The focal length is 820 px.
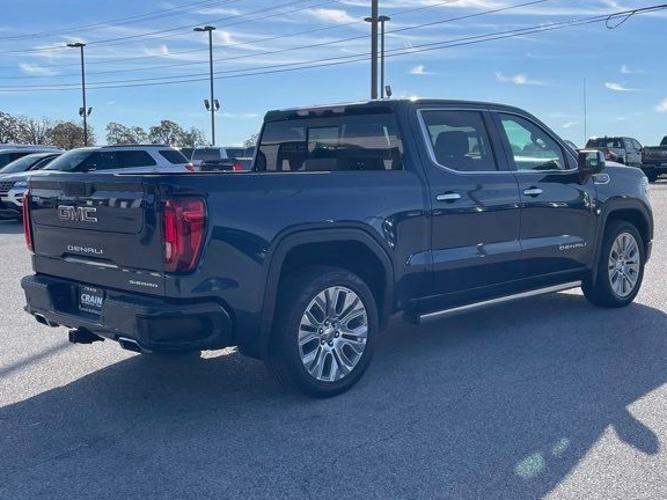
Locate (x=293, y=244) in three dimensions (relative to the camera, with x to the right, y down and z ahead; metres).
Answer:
(-0.24, -0.03, 4.94)

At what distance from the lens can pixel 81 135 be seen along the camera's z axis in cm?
7004

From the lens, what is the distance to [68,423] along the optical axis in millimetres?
4837

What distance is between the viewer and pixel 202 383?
222 inches

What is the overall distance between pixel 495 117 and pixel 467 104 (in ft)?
1.00

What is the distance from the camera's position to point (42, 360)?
621cm

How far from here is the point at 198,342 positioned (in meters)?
4.64

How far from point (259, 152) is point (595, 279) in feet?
10.8

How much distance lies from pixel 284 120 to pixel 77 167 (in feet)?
35.8

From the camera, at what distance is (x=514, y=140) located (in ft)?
22.2

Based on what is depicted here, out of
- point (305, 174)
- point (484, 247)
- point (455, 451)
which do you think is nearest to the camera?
point (455, 451)

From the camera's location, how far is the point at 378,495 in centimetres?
378

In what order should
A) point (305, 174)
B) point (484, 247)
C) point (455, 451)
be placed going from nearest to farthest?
point (455, 451) < point (305, 174) < point (484, 247)

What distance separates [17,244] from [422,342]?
31.1 ft

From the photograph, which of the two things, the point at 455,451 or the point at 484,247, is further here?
the point at 484,247

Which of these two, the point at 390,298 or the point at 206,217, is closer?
the point at 206,217

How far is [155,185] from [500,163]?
10.1ft

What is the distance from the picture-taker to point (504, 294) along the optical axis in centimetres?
657

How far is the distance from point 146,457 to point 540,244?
3.88 m

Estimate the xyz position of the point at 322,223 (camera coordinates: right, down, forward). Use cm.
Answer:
(-7, -16, 510)

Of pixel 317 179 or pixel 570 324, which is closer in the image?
pixel 317 179

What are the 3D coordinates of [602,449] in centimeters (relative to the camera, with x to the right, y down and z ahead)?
(141, 105, 428)

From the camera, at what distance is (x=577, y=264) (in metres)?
7.30
